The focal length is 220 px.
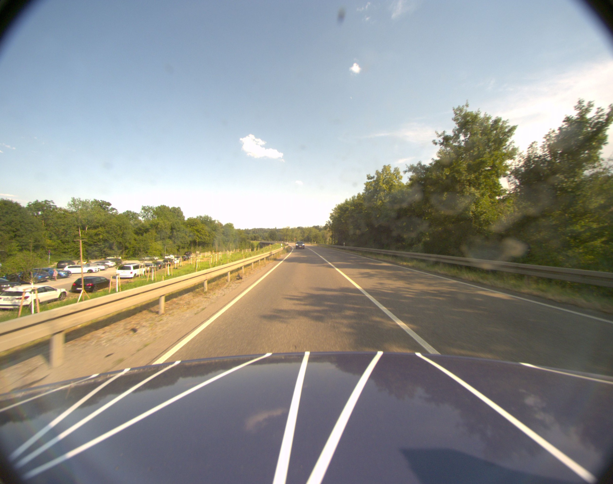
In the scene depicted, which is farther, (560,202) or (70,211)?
(70,211)

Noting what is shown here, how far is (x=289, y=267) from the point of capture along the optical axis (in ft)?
46.3

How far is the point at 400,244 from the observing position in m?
22.6

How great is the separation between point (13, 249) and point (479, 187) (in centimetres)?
6348

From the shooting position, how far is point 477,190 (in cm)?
1221

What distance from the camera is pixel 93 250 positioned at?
61287 millimetres

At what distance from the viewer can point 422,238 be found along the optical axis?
1749 cm

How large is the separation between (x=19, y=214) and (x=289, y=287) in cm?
6151

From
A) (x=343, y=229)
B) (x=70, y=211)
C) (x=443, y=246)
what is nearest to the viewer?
(x=443, y=246)

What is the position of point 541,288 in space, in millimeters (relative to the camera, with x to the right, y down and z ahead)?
(8820, 1658, 8112)

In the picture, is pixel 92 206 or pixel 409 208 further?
pixel 92 206

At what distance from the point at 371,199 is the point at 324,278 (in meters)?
19.5

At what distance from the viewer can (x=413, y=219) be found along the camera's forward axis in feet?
62.9

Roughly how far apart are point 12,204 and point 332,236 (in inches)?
2593

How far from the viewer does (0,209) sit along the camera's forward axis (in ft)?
124

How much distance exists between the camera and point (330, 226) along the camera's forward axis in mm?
62049

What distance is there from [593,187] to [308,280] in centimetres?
1157

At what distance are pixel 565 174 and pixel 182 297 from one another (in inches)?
557

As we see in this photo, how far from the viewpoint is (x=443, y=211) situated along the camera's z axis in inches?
571

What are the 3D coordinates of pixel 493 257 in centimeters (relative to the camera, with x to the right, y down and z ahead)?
(894, 64, 1033)

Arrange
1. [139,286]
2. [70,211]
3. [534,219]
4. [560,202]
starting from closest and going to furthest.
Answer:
[560,202] < [534,219] < [139,286] < [70,211]

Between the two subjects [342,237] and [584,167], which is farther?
[342,237]

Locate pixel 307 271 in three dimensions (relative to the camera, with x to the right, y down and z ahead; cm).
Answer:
(0, 151, 1182)
